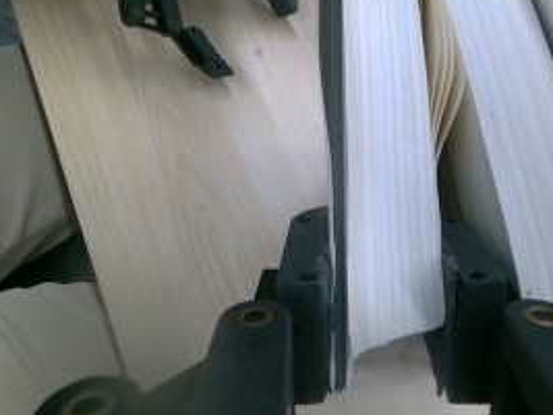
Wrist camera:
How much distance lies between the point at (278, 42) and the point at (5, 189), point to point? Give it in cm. 26.0
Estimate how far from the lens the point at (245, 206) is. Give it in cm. 30.2
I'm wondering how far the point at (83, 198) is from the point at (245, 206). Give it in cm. 10.2
